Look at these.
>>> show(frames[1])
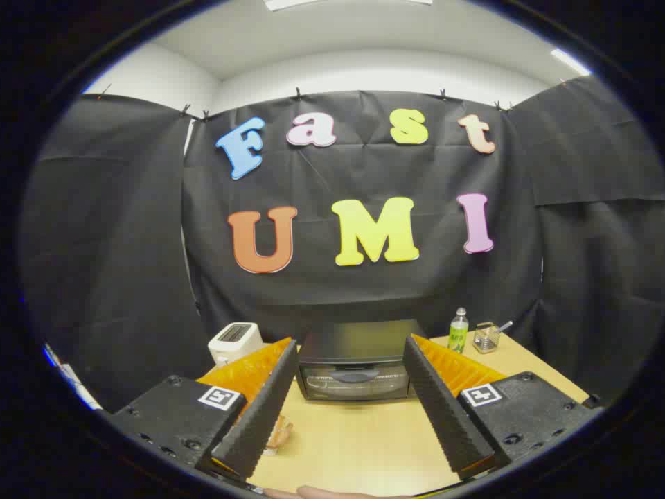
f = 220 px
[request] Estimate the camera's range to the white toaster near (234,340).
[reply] around 0.596 m
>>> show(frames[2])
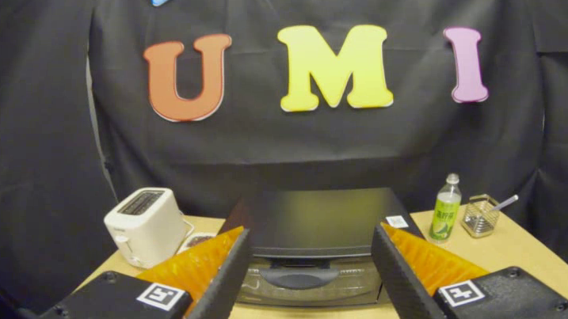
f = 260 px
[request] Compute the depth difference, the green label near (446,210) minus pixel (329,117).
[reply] around -0.255 m
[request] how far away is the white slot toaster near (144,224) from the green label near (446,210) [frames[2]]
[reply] around 0.671 m
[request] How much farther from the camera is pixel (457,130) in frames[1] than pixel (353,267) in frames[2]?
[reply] 0.577 m
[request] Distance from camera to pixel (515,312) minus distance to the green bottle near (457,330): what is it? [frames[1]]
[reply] around 0.222 m
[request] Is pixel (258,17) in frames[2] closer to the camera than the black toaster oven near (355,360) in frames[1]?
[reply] nope
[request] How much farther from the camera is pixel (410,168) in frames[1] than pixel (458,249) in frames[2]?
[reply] 0.445 m
